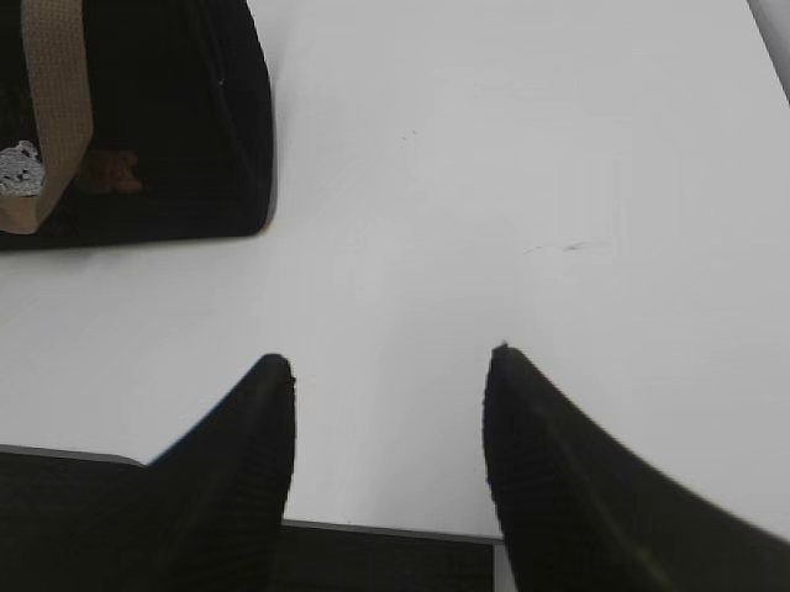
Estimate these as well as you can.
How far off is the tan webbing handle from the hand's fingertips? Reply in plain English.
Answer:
0.250 metres in a straight line.
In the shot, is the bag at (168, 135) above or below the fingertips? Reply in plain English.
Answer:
The bag at (168, 135) appears above the fingertips in the shot.
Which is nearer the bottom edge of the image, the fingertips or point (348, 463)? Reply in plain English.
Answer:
Point (348, 463) is closer to the bottom edge than the fingertips.
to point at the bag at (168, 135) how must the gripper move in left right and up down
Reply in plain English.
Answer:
Approximately 0.116 metres left and 0.006 metres up.
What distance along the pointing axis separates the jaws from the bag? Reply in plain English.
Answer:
0.235 metres from the fingertips.
